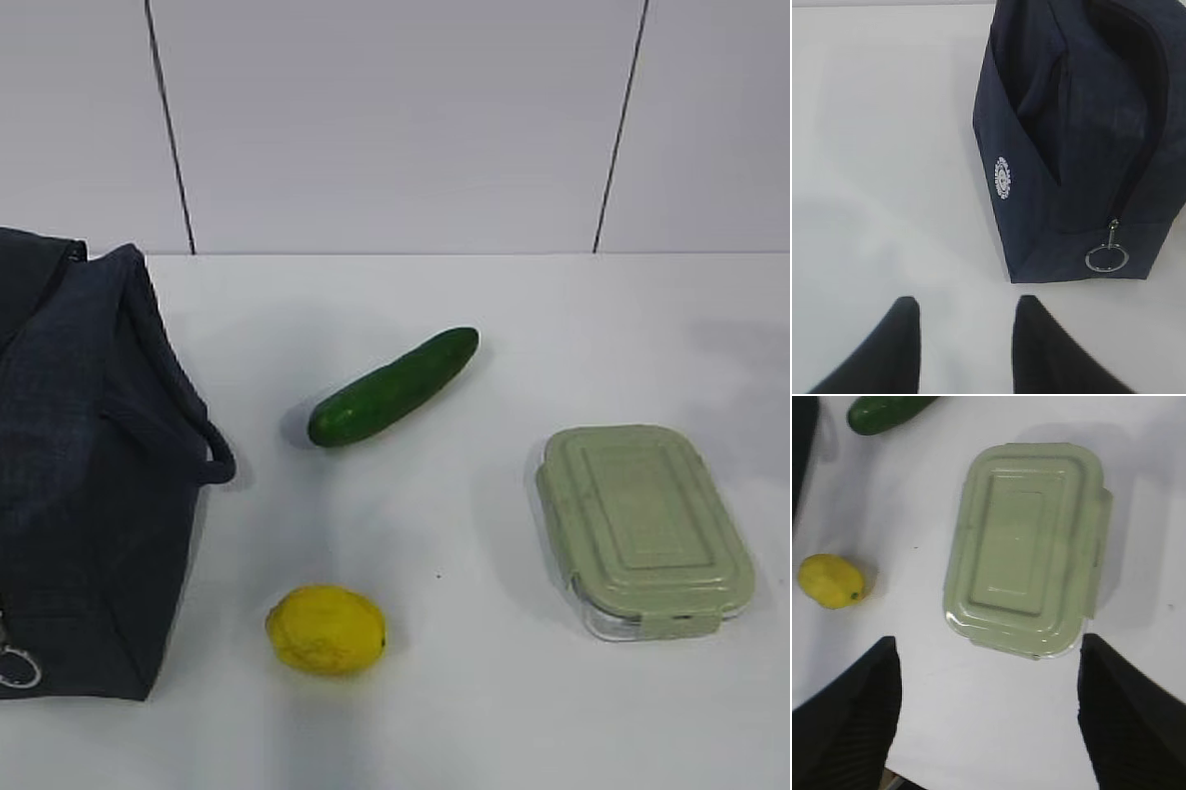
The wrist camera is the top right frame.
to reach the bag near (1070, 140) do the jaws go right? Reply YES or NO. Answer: YES
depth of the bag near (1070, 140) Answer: 26.6 centimeters
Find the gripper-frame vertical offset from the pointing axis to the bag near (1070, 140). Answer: up by 1.4 centimeters
